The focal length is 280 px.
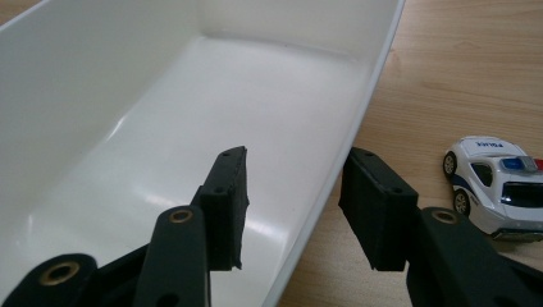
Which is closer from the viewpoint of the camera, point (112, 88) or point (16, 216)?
point (16, 216)

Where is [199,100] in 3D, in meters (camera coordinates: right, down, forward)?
(-0.060, -0.044, 0.234)

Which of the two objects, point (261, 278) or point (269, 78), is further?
point (269, 78)

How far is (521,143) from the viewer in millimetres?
190

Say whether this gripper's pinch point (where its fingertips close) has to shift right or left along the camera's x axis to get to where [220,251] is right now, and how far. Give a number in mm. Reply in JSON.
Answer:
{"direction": "left", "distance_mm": 23}

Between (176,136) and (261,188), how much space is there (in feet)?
0.270

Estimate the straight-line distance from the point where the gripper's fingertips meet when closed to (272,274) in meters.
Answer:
0.077

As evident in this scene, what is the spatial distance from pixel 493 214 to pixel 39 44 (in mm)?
277

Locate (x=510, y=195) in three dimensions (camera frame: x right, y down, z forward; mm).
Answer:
(122, 21, 141)

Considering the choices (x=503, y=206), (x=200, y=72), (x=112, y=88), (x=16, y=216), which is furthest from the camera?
(x=200, y=72)

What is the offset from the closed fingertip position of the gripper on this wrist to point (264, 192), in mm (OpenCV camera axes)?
(-13, 19, 72)

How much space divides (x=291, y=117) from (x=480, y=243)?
16.8 centimetres

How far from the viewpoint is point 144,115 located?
22.9 centimetres

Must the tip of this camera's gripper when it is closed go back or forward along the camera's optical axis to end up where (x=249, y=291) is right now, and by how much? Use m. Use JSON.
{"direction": "forward", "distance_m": 0.041}

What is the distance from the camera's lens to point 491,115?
20.6 centimetres

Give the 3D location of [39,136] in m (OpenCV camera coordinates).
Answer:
(-0.156, -0.011, 0.185)

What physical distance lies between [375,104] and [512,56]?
13.2cm

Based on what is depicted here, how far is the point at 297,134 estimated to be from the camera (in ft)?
0.684

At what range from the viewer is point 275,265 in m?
0.161

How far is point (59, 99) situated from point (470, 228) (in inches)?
9.30

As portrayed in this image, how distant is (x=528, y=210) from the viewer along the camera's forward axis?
137 mm

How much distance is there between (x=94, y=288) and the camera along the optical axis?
0.057 m

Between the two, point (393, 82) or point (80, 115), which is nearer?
point (80, 115)

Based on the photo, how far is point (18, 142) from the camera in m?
0.176

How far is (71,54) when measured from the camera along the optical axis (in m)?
0.188

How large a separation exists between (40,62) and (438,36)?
12.64 inches

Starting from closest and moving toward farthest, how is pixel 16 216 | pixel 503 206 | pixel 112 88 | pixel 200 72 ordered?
pixel 503 206
pixel 16 216
pixel 112 88
pixel 200 72
